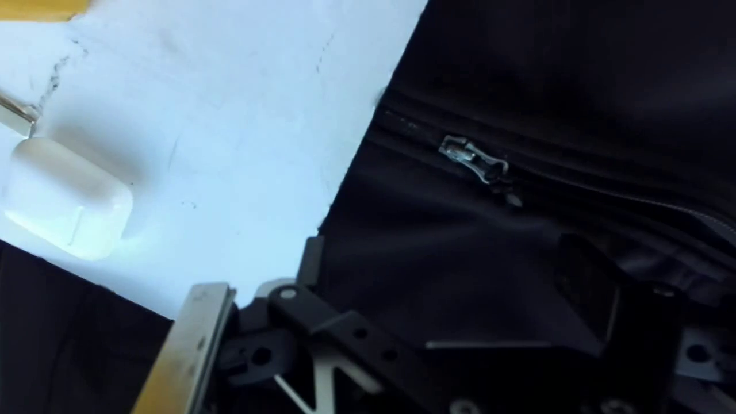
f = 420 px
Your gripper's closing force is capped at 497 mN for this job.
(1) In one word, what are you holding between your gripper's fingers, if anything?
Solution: Nothing
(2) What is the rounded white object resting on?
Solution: The white board-like surface
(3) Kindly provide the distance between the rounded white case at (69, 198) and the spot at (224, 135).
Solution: ~6.9 centimeters.
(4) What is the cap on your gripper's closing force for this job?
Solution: Your gripper's closing force is capped at 497 mN.
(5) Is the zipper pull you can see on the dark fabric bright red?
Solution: No, the zipper pull is silver-coloured.
